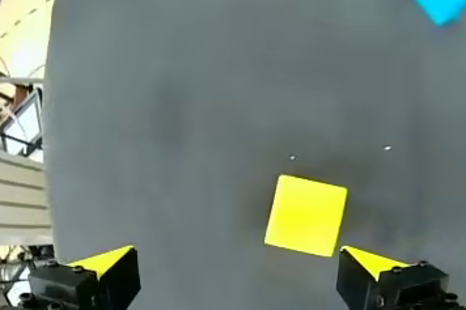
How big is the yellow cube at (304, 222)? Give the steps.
Physical size ≈ 3.0 cm
Endpoints: (298, 250), (314, 181)
Size in the image = √((314 - 298)² + (250 - 181)²) = 71 px
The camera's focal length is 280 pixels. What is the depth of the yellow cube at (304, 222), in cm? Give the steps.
Depth = focal length · physical size / size in the image = 280 · 3.0 / 71 = 11.8 cm
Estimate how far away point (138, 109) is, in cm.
16.7
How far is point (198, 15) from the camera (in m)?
0.178
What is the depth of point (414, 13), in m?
0.158
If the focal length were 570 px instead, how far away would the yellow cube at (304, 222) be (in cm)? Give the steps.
Depth = focal length · physical size / size in the image = 570 · 3.0 / 71 = 24.1 cm
